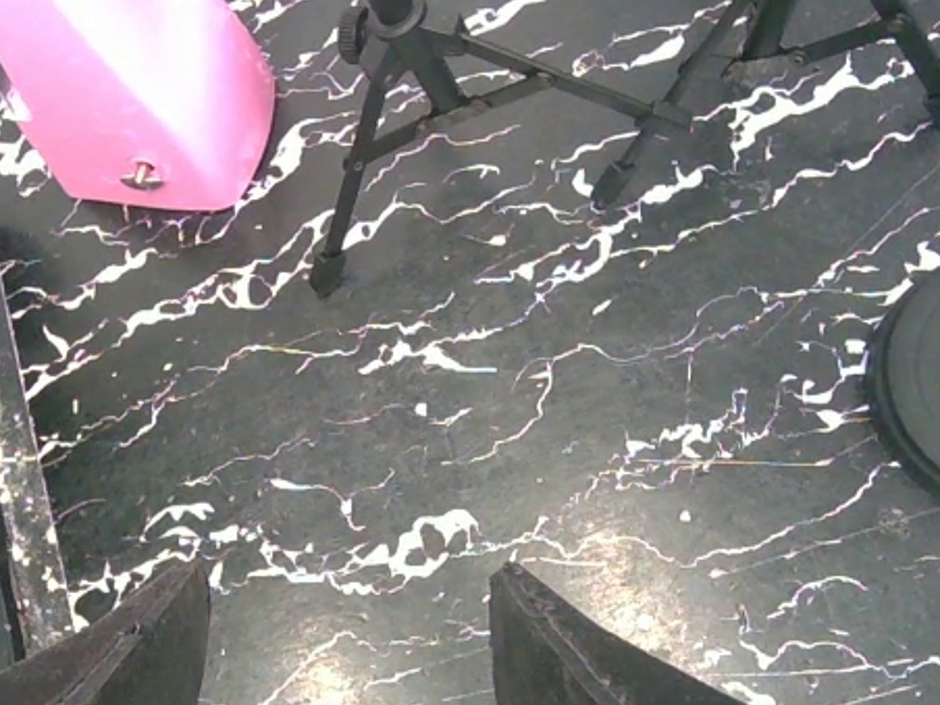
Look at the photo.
the tripod at (x=387, y=38) depth along approach from the gripper tips: 24.4 cm
the tripod at (x=387, y=38) sideways correction: right by 1.4 cm
